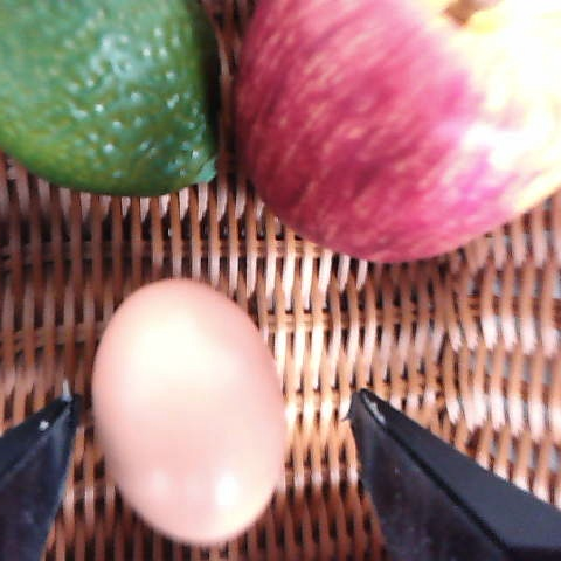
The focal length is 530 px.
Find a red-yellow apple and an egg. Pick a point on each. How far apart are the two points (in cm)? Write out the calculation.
Red-yellow apple: at (404, 125), depth ≈ 8.3 cm
Egg: at (188, 397), depth ≈ 10.9 cm
Offset in the image plane ≈ 6.0 cm
Depth offset = 10.9 - 8.3 = 2.6 cm
Total distance = sqrt(offset in the image plane^2 + depth offset^2) = sqrt(6.0^2 + 2.6^2) = 6.5 cm
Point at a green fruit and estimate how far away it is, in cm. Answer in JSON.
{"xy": [92, 90], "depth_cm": 9.8}
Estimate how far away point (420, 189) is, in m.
0.088
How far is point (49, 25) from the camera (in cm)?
9.1
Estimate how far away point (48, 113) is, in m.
0.099
